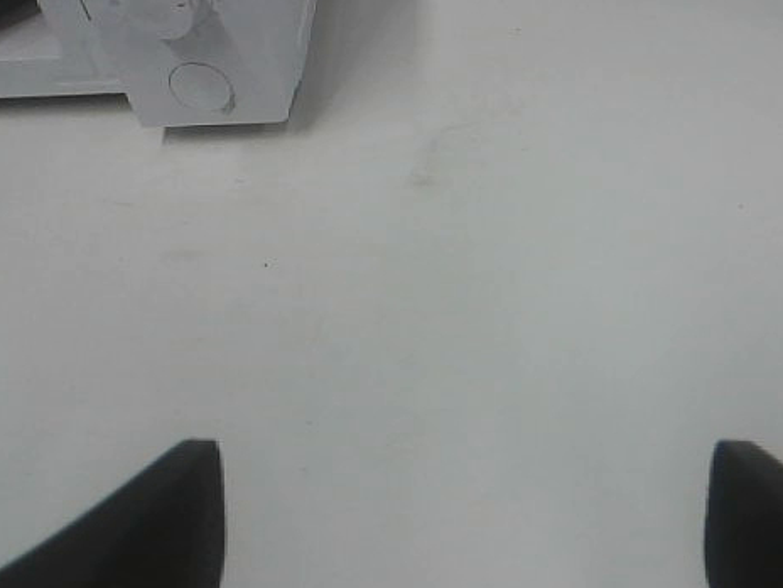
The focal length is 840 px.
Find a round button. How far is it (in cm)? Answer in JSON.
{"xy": [199, 83], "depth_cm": 49.3}
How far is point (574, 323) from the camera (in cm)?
42.7
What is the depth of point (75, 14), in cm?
45.8
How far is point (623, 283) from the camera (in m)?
0.443
